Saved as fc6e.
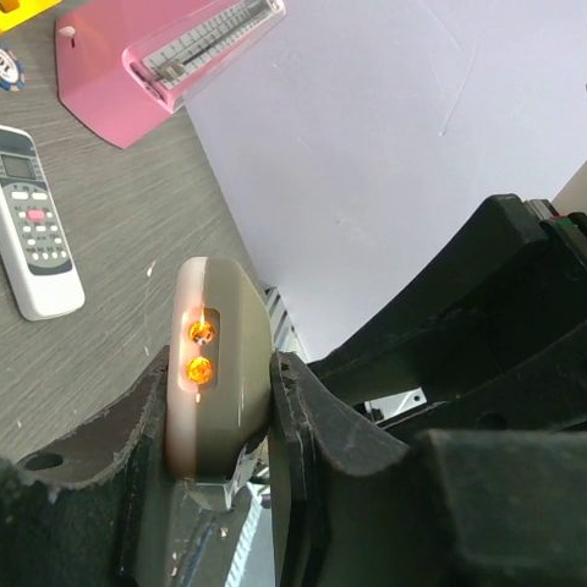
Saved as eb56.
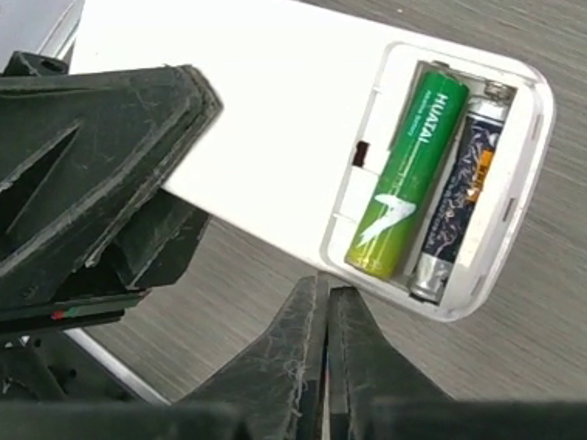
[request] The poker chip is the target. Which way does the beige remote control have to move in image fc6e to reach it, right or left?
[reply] left
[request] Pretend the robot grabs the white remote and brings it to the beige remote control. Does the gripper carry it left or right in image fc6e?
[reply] right
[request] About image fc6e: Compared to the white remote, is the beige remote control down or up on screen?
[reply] down
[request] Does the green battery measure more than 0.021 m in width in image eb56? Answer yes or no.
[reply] no
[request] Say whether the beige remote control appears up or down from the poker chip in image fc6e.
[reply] down
